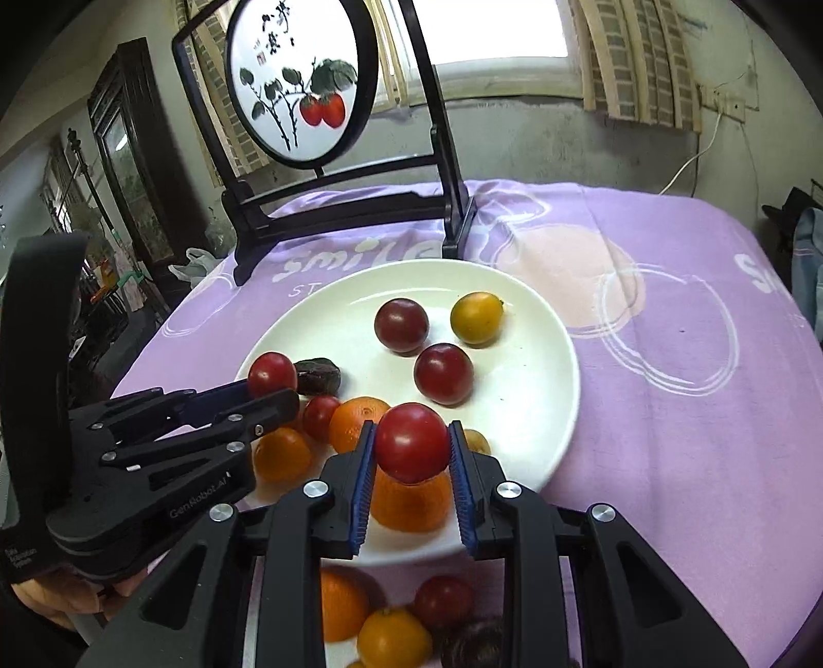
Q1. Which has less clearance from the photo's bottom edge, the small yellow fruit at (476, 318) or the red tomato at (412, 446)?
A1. the red tomato

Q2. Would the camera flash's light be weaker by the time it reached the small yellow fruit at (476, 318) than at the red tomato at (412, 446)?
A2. yes

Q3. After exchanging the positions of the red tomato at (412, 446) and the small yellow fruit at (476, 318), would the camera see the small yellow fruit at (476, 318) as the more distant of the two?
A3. no

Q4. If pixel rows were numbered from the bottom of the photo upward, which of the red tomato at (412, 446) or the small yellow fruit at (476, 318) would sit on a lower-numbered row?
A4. the red tomato

